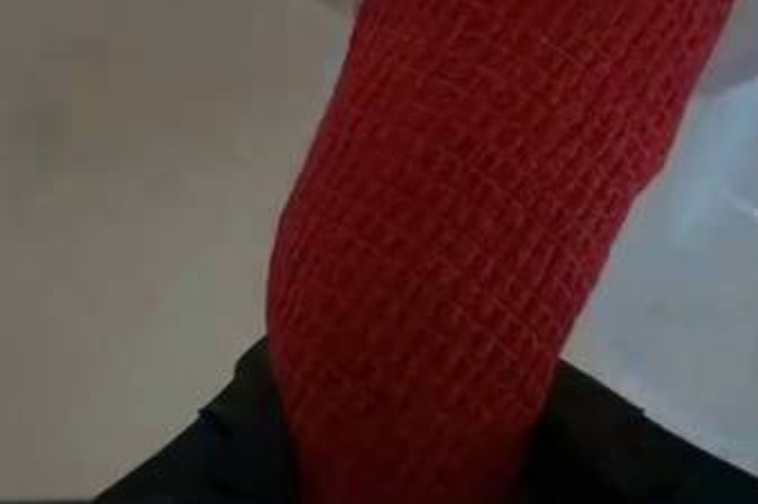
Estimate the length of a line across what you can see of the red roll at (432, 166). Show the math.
Real size ~ 3.3 cm
Edge pixels: (324, 119), (610, 243)
Apparent size = sqrt((610 - 324)**2 + (243 - 119)**2) = 312 px
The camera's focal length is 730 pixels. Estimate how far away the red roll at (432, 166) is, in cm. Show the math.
Distance = focal length * real size / apparent size = 730 * 3.3 / 312 = 7.7 cm
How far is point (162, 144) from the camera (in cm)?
19.2
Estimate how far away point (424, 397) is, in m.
0.070
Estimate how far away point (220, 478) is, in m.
0.060
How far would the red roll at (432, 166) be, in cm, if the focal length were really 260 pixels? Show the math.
Distance = focal length * real size / apparent size = 260 * 3.3 / 312 = 2.8 cm
